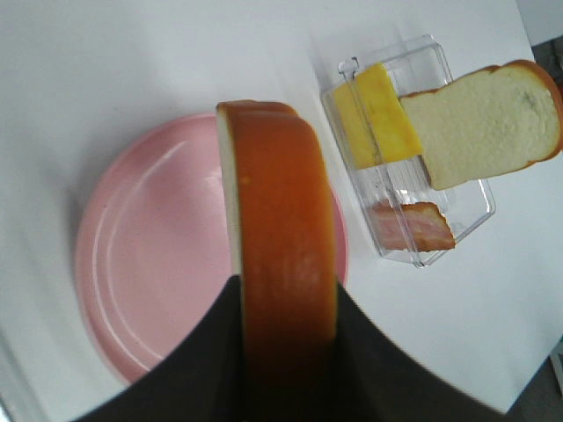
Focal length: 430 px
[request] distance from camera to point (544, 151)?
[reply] 38.5 cm.
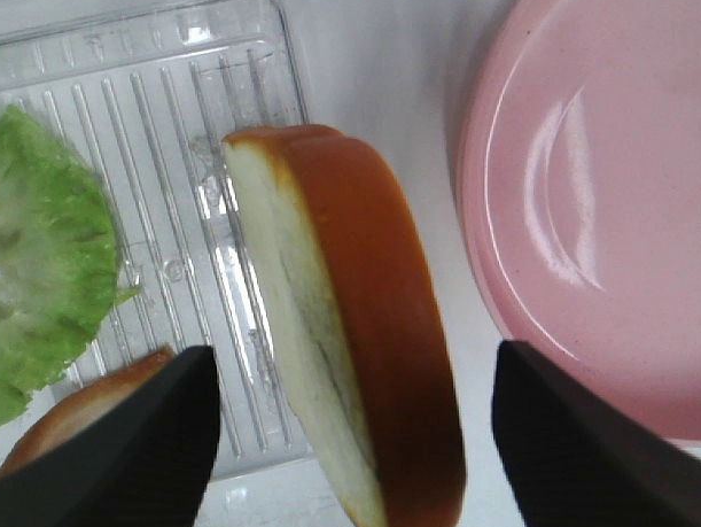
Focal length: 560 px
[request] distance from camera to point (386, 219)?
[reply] 10.3 cm.
